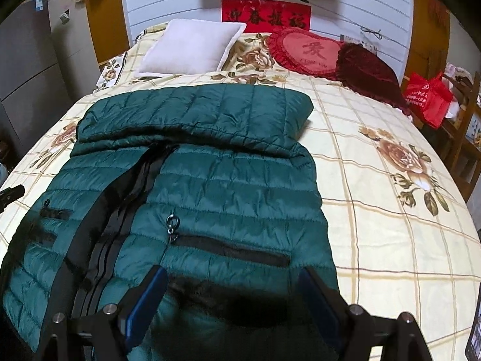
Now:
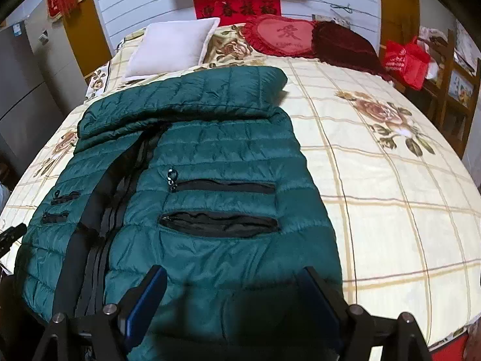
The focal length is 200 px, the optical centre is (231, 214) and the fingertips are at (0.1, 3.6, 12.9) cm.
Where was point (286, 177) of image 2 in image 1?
[303, 250]
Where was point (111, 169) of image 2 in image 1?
[104, 195]
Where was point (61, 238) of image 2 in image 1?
[46, 271]
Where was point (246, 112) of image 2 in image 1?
[267, 148]
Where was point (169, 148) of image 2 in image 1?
[173, 181]
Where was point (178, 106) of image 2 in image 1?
[189, 128]
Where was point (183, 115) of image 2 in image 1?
[193, 137]
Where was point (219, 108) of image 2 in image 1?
[237, 139]
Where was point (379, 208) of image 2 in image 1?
[389, 282]
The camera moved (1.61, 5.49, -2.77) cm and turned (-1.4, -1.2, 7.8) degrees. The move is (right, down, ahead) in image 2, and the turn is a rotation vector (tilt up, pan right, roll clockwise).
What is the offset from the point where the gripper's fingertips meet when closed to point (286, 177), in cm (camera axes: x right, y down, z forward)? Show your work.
Same point in image 1: (303, 250)
Lens distortion: small
Corrected for the turn = (303, 250) rotated by (1.4, 1.2, -7.8) degrees = (311, 235)
Disparity in y = 235 - 177 = 58 px
Pixels from centre = 235 - 214 = 21 px
Depth = (focal length · move down - pixels from centre · move ahead) / disparity = (200 · 5.49 - 21 · (-2.77)) / 58 = (1098 - (-58.17)) / 58 = 1156.17 / 58 = 19.9 cm
Right of the camera ≈ 5.7 cm
Down from the camera ≈ -3.9 cm
From the fingertips = (right, down, depth) - fingertips = (5.7, -3.9, 19.9) - (0.1, 3.6, 12.9) = (5.6, -7.5, 7.0) cm
Between the fingers? no
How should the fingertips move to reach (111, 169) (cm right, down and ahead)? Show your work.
Same point in image 1: (104, 195)
Lens distortion: too large to triangulate
Depth by eye ≈ 23.0 cm
Right of the camera ≈ -16.3 cm
Down from the camera ≈ -6.1 cm
From the fingertips = (right, down, depth) - fingertips = (-16.3, -6.1, 23.0) - (0.1, 3.6, 12.9) = (-16.4, -9.7, 10.1) cm
Between the fingers? no
